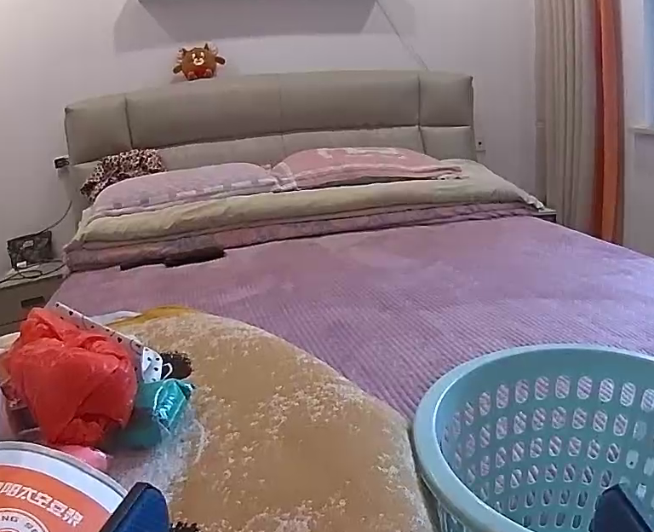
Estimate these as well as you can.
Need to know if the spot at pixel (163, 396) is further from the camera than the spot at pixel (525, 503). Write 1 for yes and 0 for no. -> 0
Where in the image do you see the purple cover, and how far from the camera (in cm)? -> (473, 298), 105.5cm
